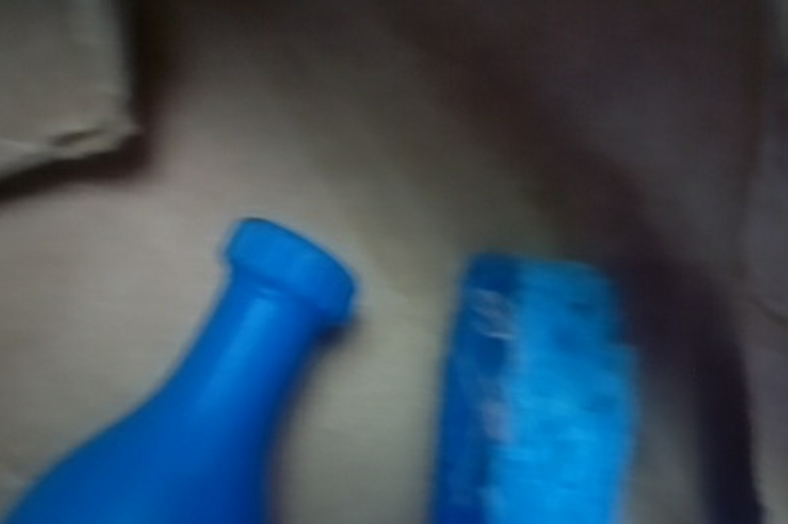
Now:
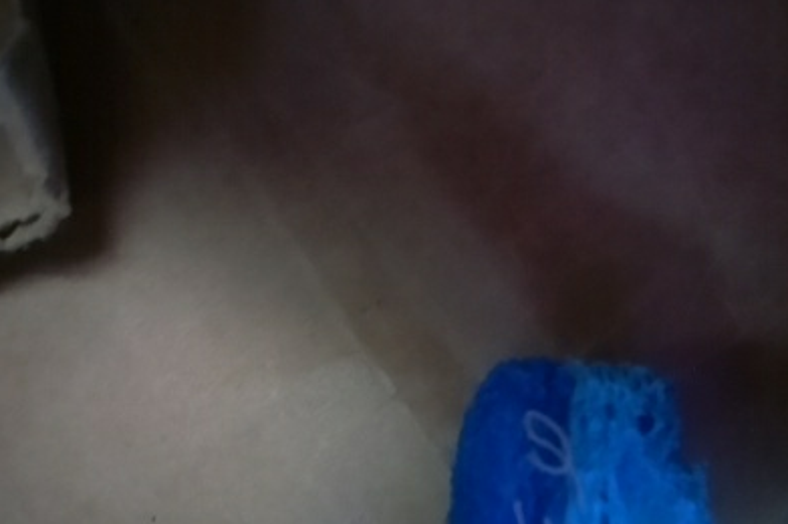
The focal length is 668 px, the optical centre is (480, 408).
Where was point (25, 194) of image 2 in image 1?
[81, 110]
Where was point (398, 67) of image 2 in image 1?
[416, 22]
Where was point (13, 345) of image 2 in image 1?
[56, 247]
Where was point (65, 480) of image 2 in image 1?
[102, 371]
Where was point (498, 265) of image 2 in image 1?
[495, 203]
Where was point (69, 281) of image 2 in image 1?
[110, 192]
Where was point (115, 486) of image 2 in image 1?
[149, 378]
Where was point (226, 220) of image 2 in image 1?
[257, 147]
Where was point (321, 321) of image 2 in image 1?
[339, 242]
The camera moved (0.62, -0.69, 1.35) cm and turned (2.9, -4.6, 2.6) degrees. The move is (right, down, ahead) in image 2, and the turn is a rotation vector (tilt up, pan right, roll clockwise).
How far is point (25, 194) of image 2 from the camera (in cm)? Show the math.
Same point in image 1: (81, 110)
Lens distortion: too large to triangulate
Estimated depth ≈ 7.5 cm
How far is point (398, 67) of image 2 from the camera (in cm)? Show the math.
Same point in image 1: (416, 22)
Lens distortion: too large to triangulate
Estimated depth ≈ 8.1 cm
